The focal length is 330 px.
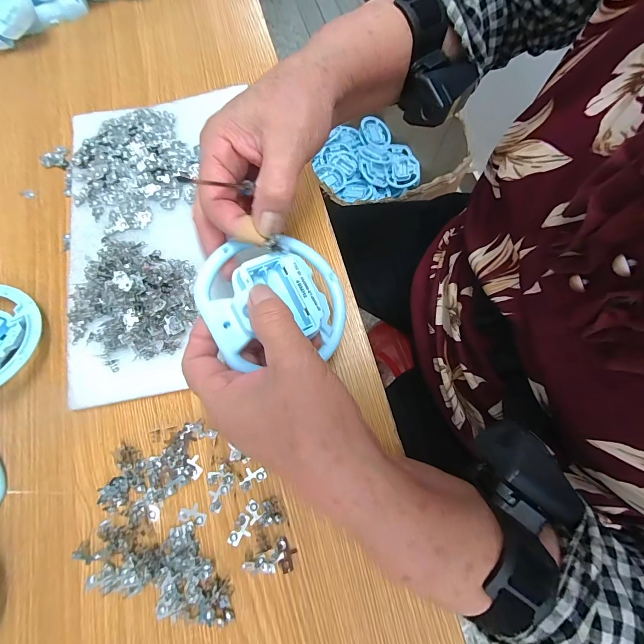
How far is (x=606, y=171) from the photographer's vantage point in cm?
15.5

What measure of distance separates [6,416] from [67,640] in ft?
0.553

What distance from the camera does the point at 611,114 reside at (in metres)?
0.163

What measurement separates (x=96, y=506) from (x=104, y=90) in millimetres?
425

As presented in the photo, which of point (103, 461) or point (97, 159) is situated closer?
point (103, 461)

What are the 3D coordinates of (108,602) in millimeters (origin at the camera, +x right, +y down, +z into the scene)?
(-147, 193, 233)

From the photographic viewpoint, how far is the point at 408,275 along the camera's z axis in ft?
1.958

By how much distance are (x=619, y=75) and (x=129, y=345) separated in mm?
358

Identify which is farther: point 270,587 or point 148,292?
point 148,292

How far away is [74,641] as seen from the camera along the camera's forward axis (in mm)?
228

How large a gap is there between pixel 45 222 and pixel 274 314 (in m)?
0.303

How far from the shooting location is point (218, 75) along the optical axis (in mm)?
364

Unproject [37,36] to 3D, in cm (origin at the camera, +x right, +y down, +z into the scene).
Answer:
(-34.1, -34.4, 39.3)

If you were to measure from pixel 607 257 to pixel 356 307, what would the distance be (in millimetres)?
167

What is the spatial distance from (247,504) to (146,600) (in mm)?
88

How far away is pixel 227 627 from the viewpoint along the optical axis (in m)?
0.229

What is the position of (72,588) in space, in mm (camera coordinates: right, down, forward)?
(-174, 186, 237)

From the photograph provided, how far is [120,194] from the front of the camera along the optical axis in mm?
314

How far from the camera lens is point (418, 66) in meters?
0.244

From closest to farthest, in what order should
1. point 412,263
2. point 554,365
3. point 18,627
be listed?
1. point 554,365
2. point 18,627
3. point 412,263

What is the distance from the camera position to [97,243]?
0.985 feet

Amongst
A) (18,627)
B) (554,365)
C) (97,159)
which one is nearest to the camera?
(554,365)

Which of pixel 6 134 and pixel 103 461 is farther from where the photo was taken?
pixel 6 134
